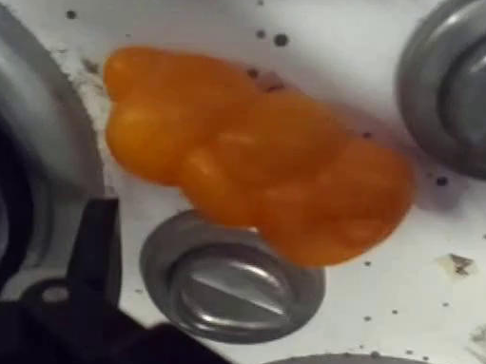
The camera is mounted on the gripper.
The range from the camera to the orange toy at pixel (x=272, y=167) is 0.155 meters.
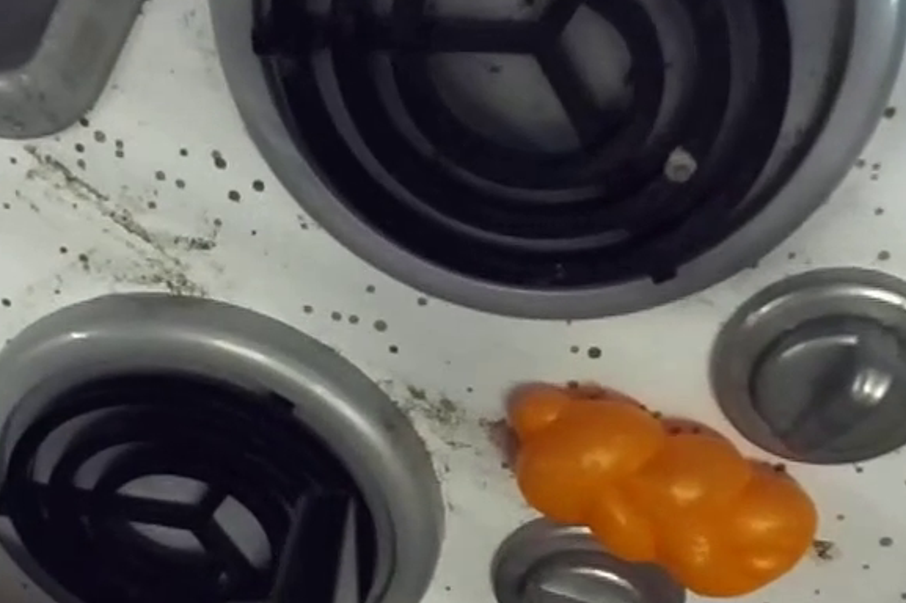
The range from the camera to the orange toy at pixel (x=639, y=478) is 0.273 meters.
